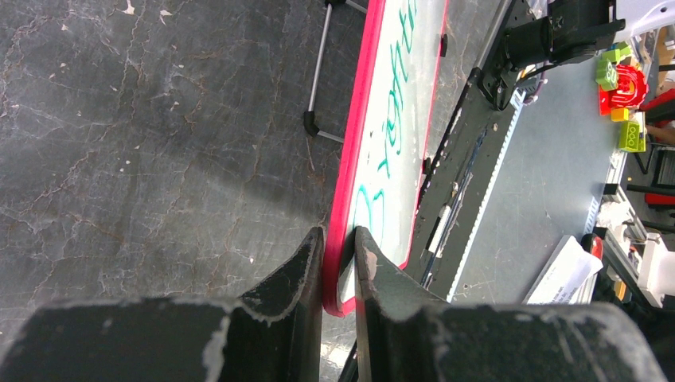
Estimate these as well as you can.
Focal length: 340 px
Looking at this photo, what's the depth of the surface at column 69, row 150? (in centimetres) It's roughly 24.6 cm from the lens.
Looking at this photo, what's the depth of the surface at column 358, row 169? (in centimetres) It's roughly 13.4 cm from the lens.
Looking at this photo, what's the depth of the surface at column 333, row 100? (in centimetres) It's roughly 37.1 cm from the lens.
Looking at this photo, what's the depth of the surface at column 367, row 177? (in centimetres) It's roughly 14.8 cm from the lens.
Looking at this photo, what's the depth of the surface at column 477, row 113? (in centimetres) It's roughly 51.2 cm from the lens.
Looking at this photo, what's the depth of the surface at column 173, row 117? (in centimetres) It's roughly 28.3 cm from the lens.
